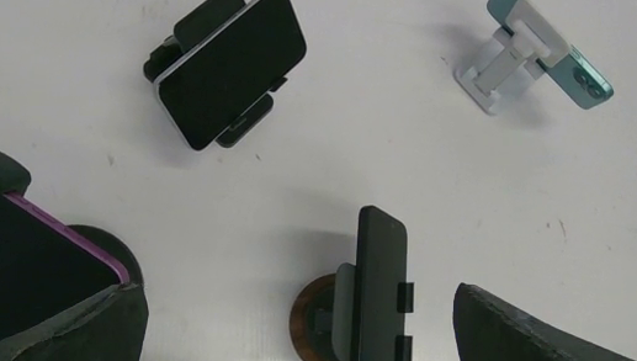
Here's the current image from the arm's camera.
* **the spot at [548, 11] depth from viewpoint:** 650 mm
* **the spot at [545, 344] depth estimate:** 96 mm
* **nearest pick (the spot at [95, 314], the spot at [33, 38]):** the spot at [95, 314]
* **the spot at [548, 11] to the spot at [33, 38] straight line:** 560 mm
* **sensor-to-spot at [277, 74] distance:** 481 mm
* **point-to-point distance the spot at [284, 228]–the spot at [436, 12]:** 306 mm
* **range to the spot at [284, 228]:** 495 mm
